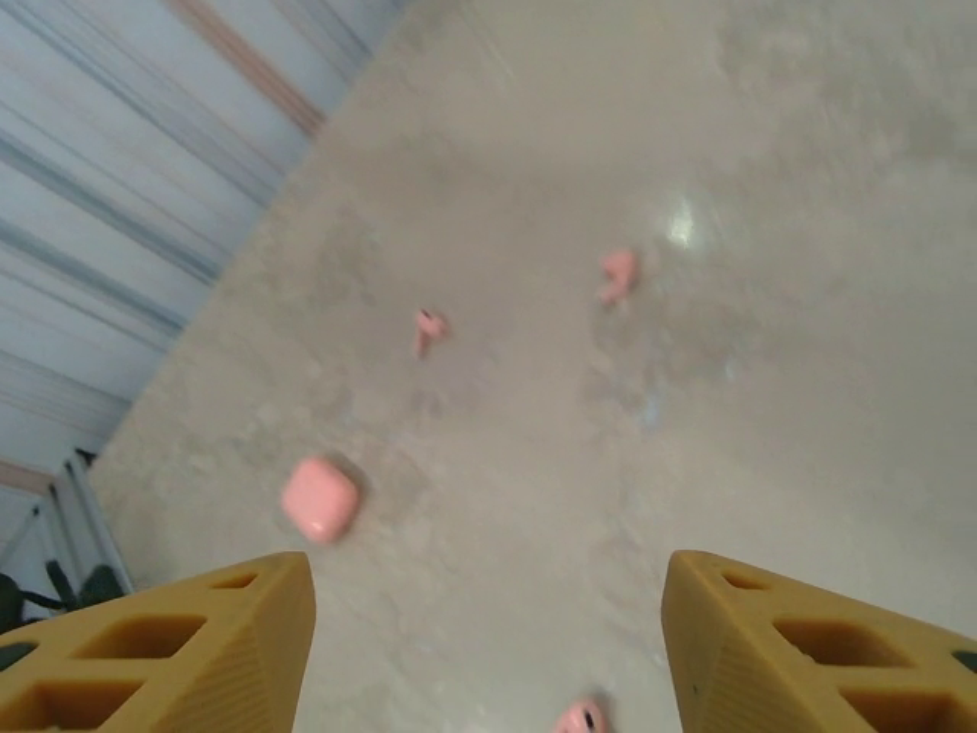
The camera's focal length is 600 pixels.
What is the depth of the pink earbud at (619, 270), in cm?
32.9
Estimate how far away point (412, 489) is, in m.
0.363
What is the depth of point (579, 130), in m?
0.423
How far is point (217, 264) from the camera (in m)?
0.724
